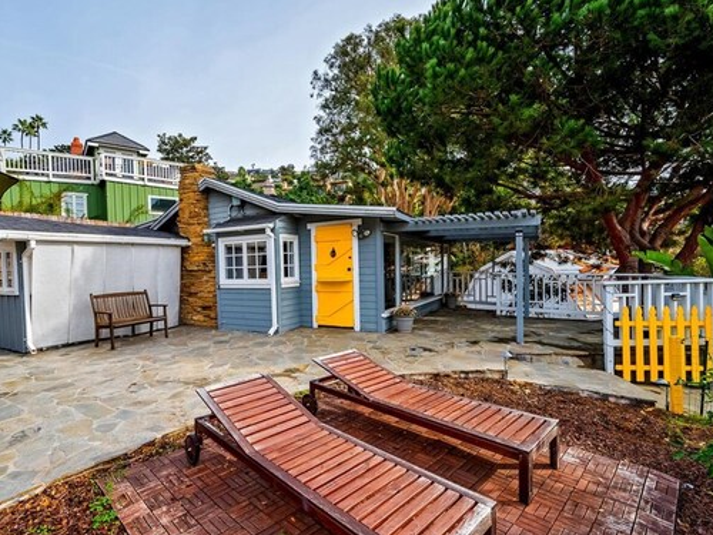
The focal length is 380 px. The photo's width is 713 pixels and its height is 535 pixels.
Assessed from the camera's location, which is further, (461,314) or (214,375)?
(461,314)

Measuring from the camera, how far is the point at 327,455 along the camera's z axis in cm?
234

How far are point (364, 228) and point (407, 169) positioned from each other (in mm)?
2703

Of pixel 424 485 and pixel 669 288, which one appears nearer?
pixel 424 485

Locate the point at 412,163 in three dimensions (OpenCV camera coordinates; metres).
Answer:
(1.33, -2.57, 9.76)

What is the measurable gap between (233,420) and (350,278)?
5.89 m

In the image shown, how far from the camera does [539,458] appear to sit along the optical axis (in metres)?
3.09

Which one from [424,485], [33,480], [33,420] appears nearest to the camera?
[424,485]

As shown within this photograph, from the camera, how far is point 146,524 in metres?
2.08

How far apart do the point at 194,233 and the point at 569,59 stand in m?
8.85

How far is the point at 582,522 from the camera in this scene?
2.30 metres

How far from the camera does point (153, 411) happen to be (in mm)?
3722

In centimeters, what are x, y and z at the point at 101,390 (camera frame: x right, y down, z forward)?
(-313, 150, 435)

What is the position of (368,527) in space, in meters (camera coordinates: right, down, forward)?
(0.05, 1.17, 1.71)

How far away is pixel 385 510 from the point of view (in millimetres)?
1837

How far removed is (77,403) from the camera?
391 centimetres

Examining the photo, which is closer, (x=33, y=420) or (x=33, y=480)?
(x=33, y=480)

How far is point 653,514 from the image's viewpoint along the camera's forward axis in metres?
2.41

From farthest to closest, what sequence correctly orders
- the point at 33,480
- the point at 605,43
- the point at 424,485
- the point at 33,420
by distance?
1. the point at 605,43
2. the point at 33,420
3. the point at 33,480
4. the point at 424,485

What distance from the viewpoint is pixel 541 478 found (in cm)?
278

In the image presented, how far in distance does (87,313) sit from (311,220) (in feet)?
16.9

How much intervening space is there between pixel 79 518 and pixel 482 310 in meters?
10.8

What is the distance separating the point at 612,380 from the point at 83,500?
559 cm
